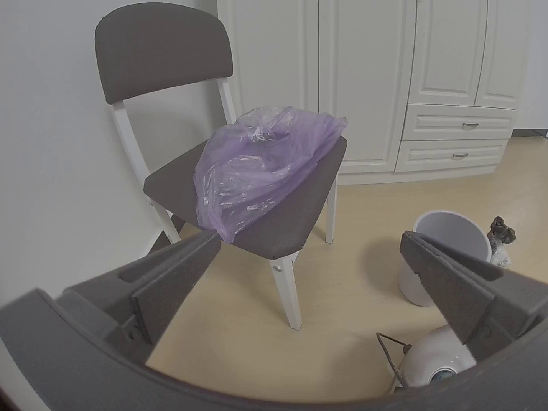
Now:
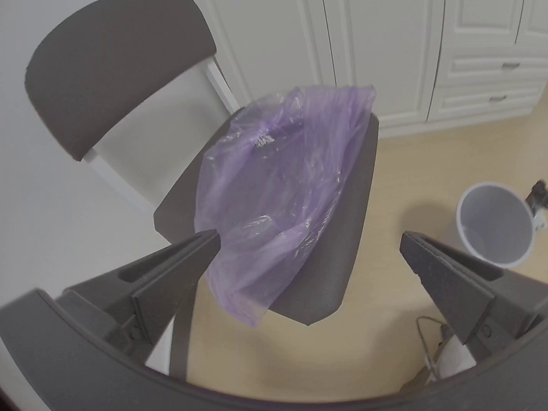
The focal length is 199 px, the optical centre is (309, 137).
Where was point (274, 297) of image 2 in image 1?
[246, 222]
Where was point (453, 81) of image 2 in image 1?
[418, 137]
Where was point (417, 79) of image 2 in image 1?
[387, 132]
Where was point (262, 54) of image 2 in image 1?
[263, 90]
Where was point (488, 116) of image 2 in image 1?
[452, 172]
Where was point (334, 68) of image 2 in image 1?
[318, 113]
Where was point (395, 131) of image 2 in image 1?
[367, 178]
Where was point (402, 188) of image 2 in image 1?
[367, 226]
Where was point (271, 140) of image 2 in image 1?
[263, 139]
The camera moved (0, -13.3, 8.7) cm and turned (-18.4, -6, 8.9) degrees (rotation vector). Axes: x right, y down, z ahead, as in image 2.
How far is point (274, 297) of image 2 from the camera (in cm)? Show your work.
Match in image 1: (246, 222)
Lens distortion: too large to triangulate
Depth by eye ≈ 17.5 cm
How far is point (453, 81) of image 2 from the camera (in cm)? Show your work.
Match in image 1: (418, 137)
Lens distortion: too large to triangulate
Depth by eye ≈ 68.8 cm
